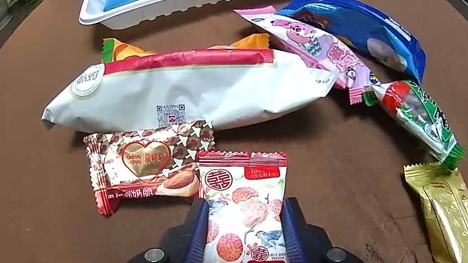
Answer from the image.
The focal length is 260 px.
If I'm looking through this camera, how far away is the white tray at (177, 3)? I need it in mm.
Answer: 220
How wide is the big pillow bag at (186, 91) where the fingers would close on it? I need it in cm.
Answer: 4.0
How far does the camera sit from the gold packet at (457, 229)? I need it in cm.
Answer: 11.0
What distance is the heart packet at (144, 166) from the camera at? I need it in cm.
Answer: 13.4
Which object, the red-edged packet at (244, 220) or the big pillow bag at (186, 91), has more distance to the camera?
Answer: big pillow bag
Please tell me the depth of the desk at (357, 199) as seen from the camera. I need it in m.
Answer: 0.144
